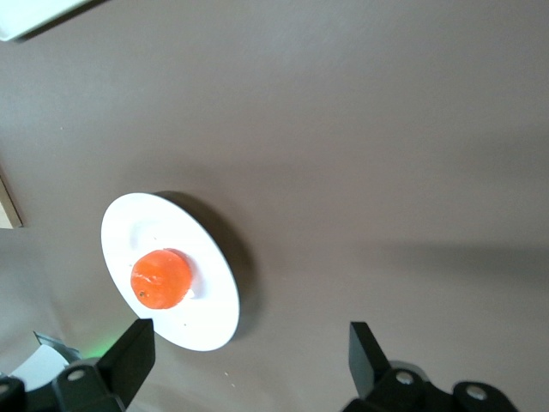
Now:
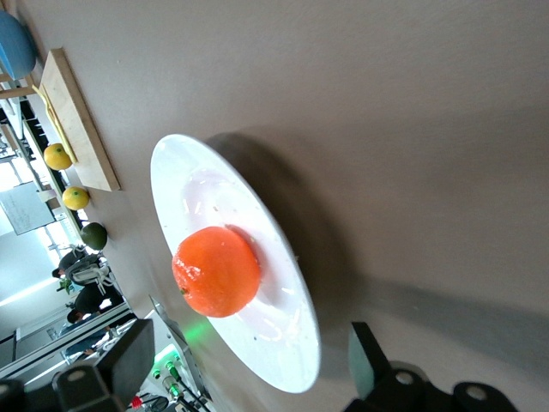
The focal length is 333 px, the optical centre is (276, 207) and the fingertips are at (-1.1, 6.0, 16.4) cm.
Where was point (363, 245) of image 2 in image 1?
[259, 251]
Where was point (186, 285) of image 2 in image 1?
[145, 289]
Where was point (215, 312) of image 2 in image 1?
[166, 304]
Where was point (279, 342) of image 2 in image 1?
[205, 320]
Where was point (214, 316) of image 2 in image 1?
[163, 308]
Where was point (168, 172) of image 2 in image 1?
[121, 215]
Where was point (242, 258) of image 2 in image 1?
[182, 268]
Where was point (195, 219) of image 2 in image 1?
[136, 246]
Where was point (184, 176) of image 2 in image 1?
[134, 218]
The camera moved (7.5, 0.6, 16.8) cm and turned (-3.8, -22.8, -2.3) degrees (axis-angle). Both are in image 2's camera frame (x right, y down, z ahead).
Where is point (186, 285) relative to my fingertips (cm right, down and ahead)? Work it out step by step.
Match in image 1: (145, 289)
Lens distortion: small
Corrected for the turn = (145, 289) rotated by (3.8, 22.8, 2.3) degrees = (282, 258)
Parallax in x = 282 − 186 = 96 px
Pixels from centre = 282 − 276 = 6 px
Depth = (focal length × move right − pixels from centre × move ahead) / parallax = (333 × 7.5 − 6 × 16.8) / 96 = (2497.5 − 100.8) / 96 = 2396.7 / 96 = 25.0 cm
Right of the camera = (x − centre x) × depth / focal length = (186 − 276) × 25.0 / 333 = -6.8 cm
Down from the camera = (y − centre y) × depth / focal length = (285 − 207) × 25.0 / 333 = 5.9 cm
From the fingertips = (right, down, depth) − fingertips = (-6.8, 5.9, 25.0) − (-1.1, 6.0, 16.4) = (-5.7, -0.1, 8.6) cm
Is that point where the fingertips would close? no
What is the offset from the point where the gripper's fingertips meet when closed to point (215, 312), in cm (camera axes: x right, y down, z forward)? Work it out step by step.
Match in image 1: (166, 304)
Lens distortion: small
Corrected for the turn = (166, 304) rotated by (3.8, 22.8, 2.3) degrees = (300, 275)
Parallax in x = 300 − 215 = 85 px
Pixels from centre = 300 − 276 = 24 px
Depth = (focal length × move right − pixels from centre × move ahead) / parallax = (333 × 7.5 − 24 × 16.8) / 85 = (2497.5 − 403.2) / 85 = 2094.3 / 85 = 24.6 cm
Right of the camera = (x − centre x) × depth / focal length = (215 − 276) × 24.6 / 333 = -4.5 cm
Down from the camera = (y − centre y) × depth / focal length = (312 − 207) × 24.6 / 333 = 7.8 cm
From the fingertips = (right, down, depth) − fingertips = (-4.5, 7.8, 24.6) − (-1.1, 6.0, 16.4) = (-3.4, 1.8, 8.2) cm
Is that point where the fingertips would close? no
